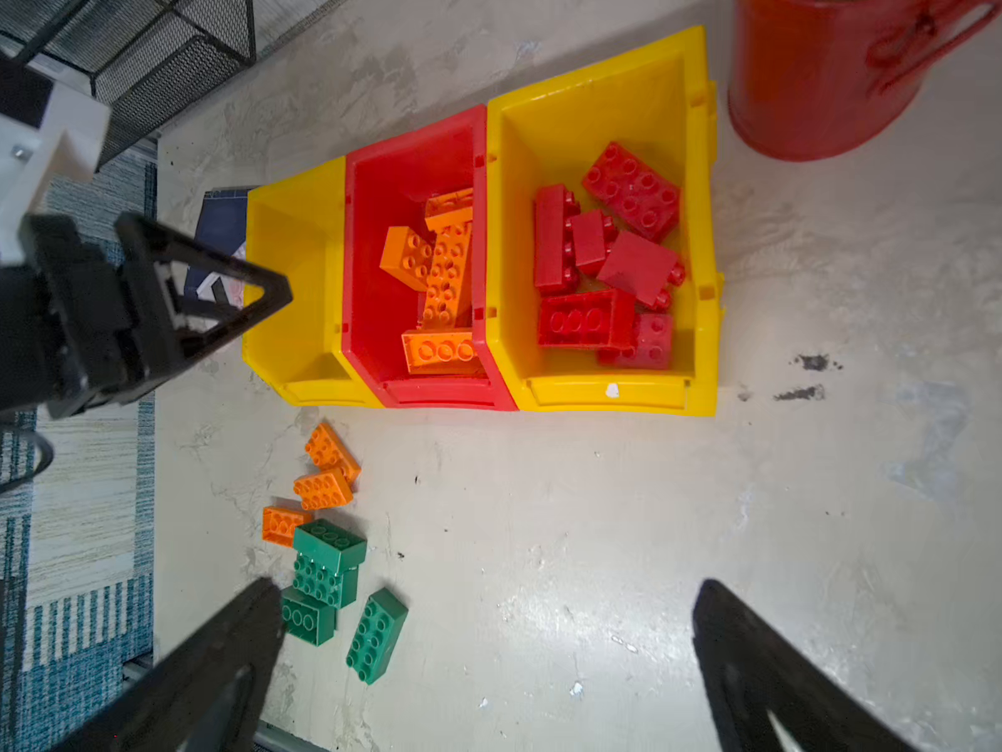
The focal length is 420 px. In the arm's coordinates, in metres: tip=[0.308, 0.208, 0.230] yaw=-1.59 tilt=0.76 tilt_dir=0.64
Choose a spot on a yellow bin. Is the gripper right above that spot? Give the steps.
Yellow bin: at (638, 100)
Spot straight below the gripper: (645, 483)
Offset right in the picture ~ 0.016 m
Offset up in the picture ~ 0.209 m
Picture right, in the arm's axes = (cos(yaw), sin(yaw)) = (cos(-1.59), sin(-1.59)) = (-0.019, -1.000)
Picture up, in the arm's axes = (-sin(yaw), cos(yaw)) = (1.000, -0.019)
Move = offset right * picture right + offset up * picture up = 0.016 * (-0.019, -1.000) + 0.209 * (1.000, -0.019) = (0.209, -0.020) m
Goal = tip + move = (0.308, 0.208) + (0.209, -0.020) = (0.517, 0.188) m
Distance to move = sqrt(0.209**2 + (-0.020)**2) = 0.210 m
Lined up (within 0.02 m)? 0.210 >= 0.02, so no
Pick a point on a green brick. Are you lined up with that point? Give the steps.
Green brick: at (383, 617)
Spot straight below the gripper: (645, 483)
Offset right in the picture ~ -0.211 m
Offset up in the picture ~ -0.114 m
Picture right, in the arm's axes = (cos(yaw), sin(yaw)) = (cos(-1.59), sin(-1.59)) = (-0.019, -1.000)
Picture up, in the arm's axes = (-sin(yaw), cos(yaw)) = (1.000, -0.019)
Move = offset right * picture right + offset up * picture up = -0.211 * (-0.019, -1.000) + (-0.114) * (1.000, -0.019) = (-0.110, 0.213) m
Goal = tip + move = (0.308, 0.208) + (-0.110, 0.213) = (0.198, 0.421) m
Distance to move = sqrt((-0.110)**2 + 0.213**2) = 0.240 m
Lined up (within 0.02 m)? 0.240 >= 0.02, so no
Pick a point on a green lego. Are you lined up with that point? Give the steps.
Green lego: at (325, 541)
Spot straight below the gripper: (645, 483)
Offset right in the picture ~ -0.277 m
Offset up in the picture ~ -0.063 m
Picture right, in the arm's axes = (cos(yaw), sin(yaw)) = (cos(-1.59), sin(-1.59)) = (-0.019, -1.000)
Picture up, in the arm's axes = (-sin(yaw), cos(yaw)) = (1.000, -0.019)
Move = offset right * picture right + offset up * picture up = -0.277 * (-0.019, -1.000) + (-0.063) * (1.000, -0.019) = (-0.058, 0.278) m
Goal = tip + move = (0.308, 0.208) + (-0.058, 0.278) = (0.250, 0.486) m
Distance to move = sqrt((-0.058)**2 + 0.278**2) = 0.284 m
Lined up (within 0.02 m)? 0.284 >= 0.02, so no
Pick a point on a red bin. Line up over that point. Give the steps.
Red bin: at (830, 61)
Spot straight below the gripper: (645, 483)
Offset right in the picture ~ 0.097 m
Offset up in the picture ~ 0.178 m
Picture right, in the arm's axes = (cos(yaw), sin(yaw)) = (cos(-1.59), sin(-1.59)) = (-0.019, -1.000)
Picture up, in the arm's axes = (-sin(yaw), cos(yaw)) = (1.000, -0.019)
Move = offset right * picture right + offset up * picture up = 0.097 * (-0.019, -1.000) + 0.178 * (1.000, -0.019) = (0.176, -0.100) m
Goal = tip + move = (0.308, 0.208) + (0.176, -0.100) = (0.484, 0.108) m
Distance to move = sqrt(0.176**2 + (-0.100)**2) = 0.202 m
Lined up already (within 0.02 m)? 0.202 >= 0.02, so no
